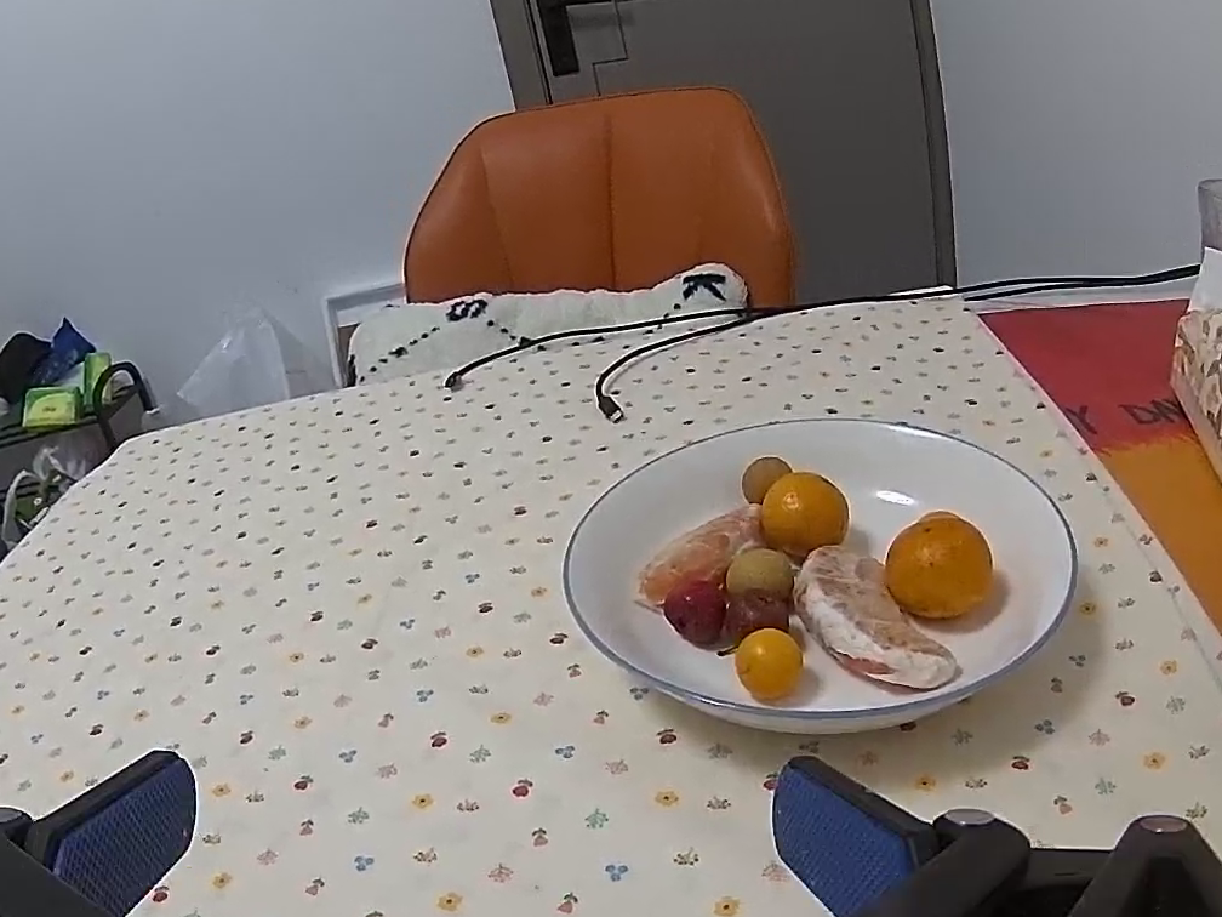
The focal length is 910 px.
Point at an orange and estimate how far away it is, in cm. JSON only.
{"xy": [806, 512], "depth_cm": 36.1}
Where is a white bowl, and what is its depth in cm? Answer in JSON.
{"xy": [894, 473], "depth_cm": 38.7}
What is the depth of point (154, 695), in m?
0.42
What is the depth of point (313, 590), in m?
0.47
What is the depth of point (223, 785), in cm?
35.0
